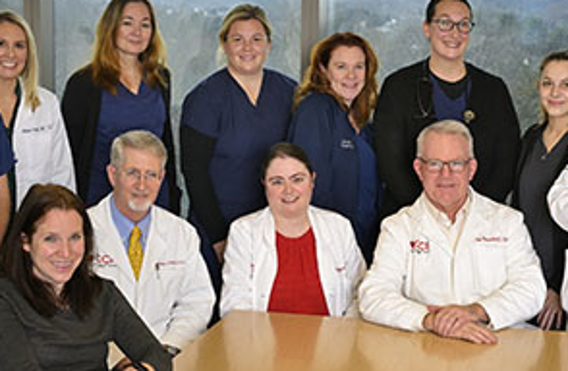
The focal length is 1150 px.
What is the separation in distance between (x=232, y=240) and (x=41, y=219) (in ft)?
3.10

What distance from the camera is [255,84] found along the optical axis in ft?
15.0

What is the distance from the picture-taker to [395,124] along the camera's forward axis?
14.2 ft

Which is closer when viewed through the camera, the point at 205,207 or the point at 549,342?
the point at 549,342

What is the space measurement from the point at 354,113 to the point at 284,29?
1.20m

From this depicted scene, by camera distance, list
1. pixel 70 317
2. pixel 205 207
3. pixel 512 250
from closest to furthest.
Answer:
pixel 70 317, pixel 512 250, pixel 205 207

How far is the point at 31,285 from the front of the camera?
9.93ft

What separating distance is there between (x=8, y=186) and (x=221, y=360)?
1268 mm

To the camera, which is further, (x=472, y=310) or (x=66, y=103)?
(x=66, y=103)

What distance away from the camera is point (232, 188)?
14.9ft

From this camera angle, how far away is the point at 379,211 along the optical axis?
4551 mm

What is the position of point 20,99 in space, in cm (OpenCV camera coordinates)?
(-99, -32, 447)

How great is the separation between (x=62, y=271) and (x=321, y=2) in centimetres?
273

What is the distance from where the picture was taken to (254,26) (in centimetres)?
450

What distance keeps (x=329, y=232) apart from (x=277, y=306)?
0.31 m

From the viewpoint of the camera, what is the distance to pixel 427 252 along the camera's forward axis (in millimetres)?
3705

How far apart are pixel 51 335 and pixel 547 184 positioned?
1865 millimetres

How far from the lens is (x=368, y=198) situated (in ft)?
14.7

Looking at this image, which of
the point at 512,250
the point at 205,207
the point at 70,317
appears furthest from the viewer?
the point at 205,207

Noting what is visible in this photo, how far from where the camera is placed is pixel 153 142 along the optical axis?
385 centimetres

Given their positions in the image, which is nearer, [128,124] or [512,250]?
[512,250]

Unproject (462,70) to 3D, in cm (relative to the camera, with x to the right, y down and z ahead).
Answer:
(68, -44, 437)

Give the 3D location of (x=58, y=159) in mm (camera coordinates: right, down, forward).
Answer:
(-855, -98, 4504)
